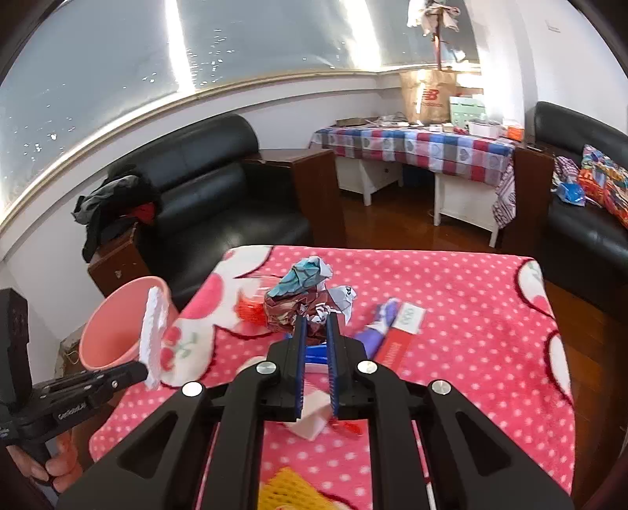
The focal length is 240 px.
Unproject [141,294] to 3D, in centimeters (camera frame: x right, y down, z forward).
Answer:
(-34.9, 7.1, 39.1)

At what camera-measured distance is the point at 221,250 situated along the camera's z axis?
0.777 m

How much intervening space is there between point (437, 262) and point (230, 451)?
12.51 inches

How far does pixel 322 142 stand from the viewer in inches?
60.91

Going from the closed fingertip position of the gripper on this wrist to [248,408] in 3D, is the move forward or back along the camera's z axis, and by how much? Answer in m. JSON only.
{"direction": "back", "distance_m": 0.071}

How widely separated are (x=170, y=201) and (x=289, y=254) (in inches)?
33.94

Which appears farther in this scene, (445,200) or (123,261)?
(445,200)

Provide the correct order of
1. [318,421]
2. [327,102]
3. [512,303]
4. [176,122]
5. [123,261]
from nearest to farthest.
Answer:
[318,421] < [512,303] < [123,261] < [176,122] < [327,102]

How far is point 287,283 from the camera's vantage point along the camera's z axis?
0.501ft

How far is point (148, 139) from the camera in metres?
0.920

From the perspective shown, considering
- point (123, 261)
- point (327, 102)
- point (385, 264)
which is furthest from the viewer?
point (327, 102)

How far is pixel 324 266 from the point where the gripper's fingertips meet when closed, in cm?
4.1

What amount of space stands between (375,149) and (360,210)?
17.17 inches

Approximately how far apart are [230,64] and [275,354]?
1557mm

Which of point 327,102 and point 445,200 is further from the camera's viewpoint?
point 327,102

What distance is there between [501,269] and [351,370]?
29.5cm

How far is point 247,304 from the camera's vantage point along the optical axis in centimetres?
27.8

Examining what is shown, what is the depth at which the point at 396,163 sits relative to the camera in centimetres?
163.6

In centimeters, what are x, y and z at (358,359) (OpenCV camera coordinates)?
(1.7, 3.9, 8.7)

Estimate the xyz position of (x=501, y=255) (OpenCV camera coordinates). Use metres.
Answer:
(0.267, -0.004, 0.272)

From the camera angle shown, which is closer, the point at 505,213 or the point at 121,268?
the point at 121,268

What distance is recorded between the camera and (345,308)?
6.22 inches

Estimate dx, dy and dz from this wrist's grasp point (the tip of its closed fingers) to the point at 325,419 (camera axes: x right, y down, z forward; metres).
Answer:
(0.007, 0.099, 0.043)

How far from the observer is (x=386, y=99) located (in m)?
1.775

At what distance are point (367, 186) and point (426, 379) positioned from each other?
1497mm

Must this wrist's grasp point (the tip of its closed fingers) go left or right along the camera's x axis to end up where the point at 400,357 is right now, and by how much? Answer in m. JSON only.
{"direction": "right", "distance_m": 0.071}

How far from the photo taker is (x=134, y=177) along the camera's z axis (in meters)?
0.627
